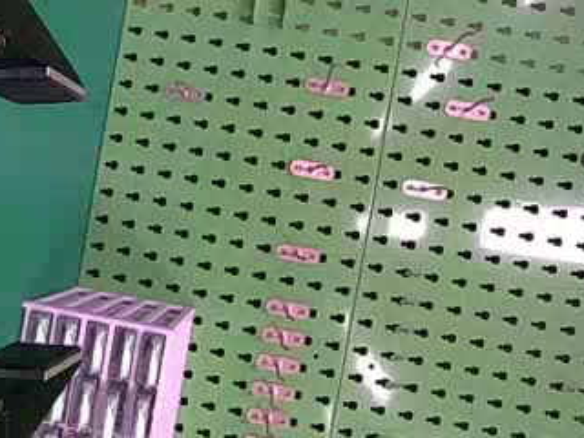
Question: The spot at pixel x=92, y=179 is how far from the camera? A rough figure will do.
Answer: About 676mm

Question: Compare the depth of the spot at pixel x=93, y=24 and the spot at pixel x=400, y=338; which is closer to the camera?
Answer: The spot at pixel x=93, y=24

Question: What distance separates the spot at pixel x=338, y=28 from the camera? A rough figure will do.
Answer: About 704mm

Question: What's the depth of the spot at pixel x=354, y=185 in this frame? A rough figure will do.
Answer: About 705mm

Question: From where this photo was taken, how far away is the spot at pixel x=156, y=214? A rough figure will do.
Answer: About 690mm

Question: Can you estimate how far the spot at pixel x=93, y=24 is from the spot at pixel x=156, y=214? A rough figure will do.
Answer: About 320mm

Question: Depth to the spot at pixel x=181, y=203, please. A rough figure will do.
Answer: About 692mm

